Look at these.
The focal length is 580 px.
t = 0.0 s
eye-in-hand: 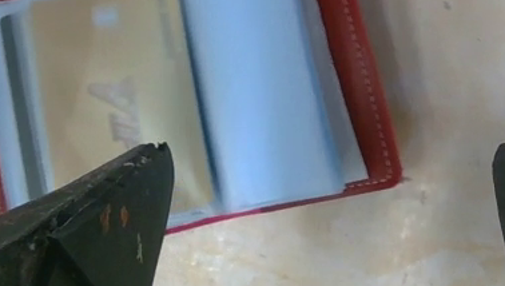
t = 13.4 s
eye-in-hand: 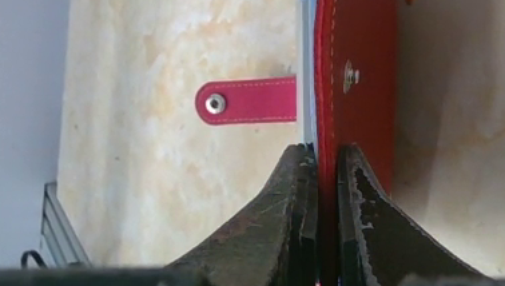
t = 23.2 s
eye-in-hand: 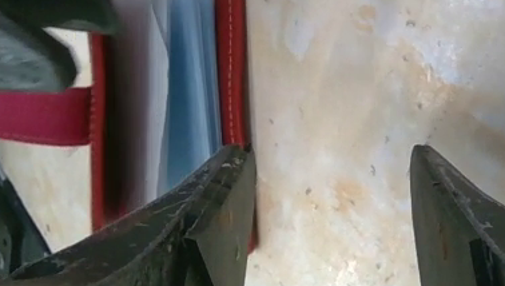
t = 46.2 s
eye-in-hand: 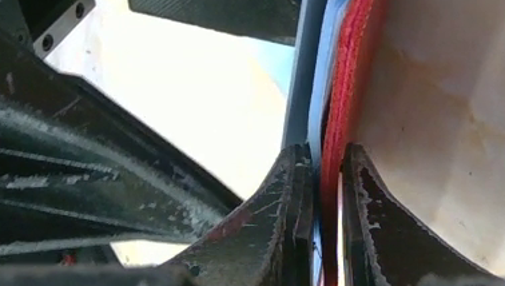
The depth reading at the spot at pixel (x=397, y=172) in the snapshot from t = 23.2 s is 6.7 inches.
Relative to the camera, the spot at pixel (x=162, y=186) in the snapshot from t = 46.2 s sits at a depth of 5.7 inches.
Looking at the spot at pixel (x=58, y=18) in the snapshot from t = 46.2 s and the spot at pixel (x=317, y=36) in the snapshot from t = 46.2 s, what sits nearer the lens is the spot at pixel (x=317, y=36) in the snapshot from t = 46.2 s.
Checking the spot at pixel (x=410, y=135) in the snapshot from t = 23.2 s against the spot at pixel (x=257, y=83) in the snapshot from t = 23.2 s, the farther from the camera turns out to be the spot at pixel (x=257, y=83) in the snapshot from t = 23.2 s.
